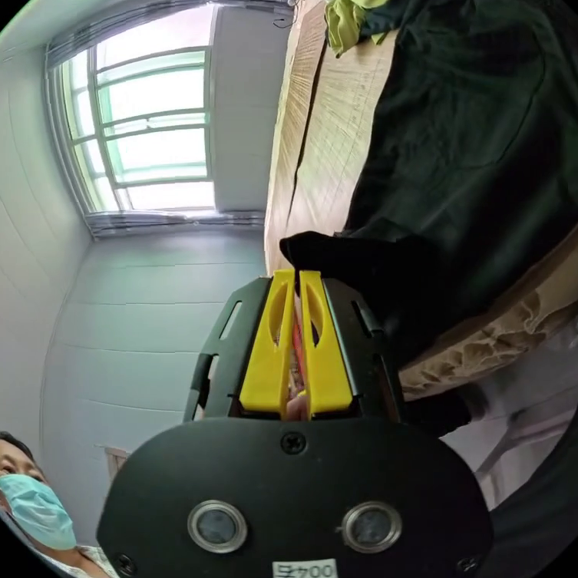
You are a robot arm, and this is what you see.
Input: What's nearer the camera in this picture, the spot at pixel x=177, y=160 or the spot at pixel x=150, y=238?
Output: The spot at pixel x=177, y=160.
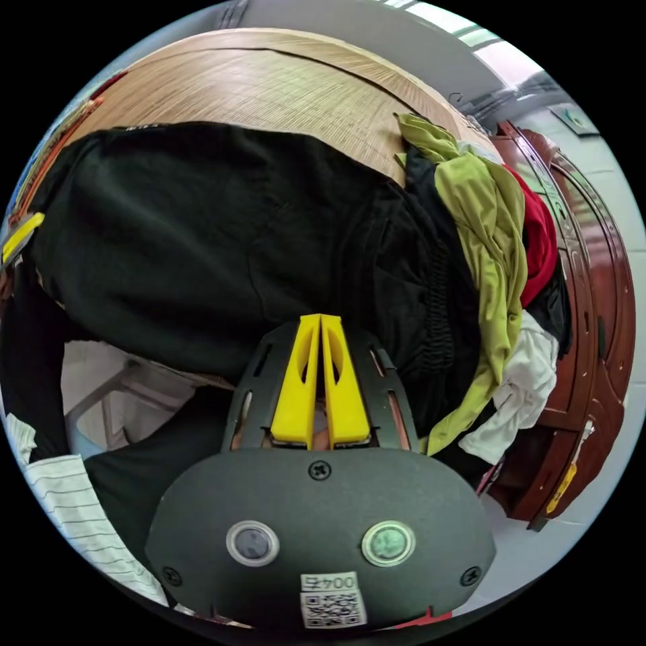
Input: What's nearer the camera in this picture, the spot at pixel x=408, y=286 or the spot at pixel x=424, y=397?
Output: The spot at pixel x=408, y=286.
